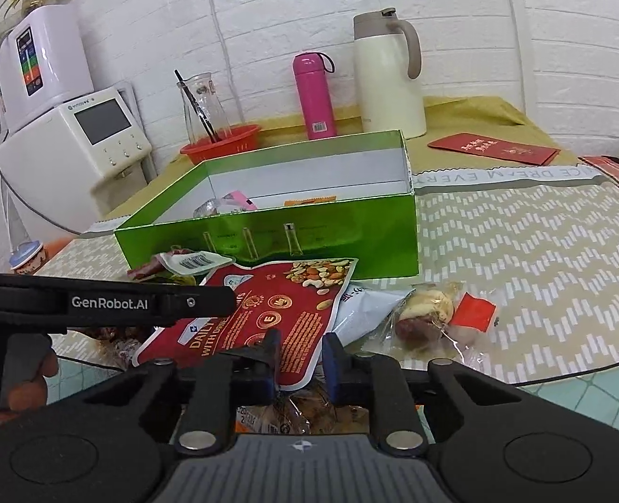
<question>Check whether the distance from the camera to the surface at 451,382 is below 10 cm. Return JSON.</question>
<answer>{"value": true}</answer>
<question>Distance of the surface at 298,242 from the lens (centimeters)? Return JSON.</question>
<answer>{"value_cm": 27}</answer>
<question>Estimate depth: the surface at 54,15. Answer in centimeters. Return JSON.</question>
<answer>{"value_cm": 55}</answer>
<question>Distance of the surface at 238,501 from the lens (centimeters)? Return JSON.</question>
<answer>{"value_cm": 4}</answer>
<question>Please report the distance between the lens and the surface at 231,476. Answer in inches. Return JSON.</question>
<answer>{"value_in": 2}</answer>
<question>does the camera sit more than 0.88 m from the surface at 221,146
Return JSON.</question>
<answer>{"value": false}</answer>
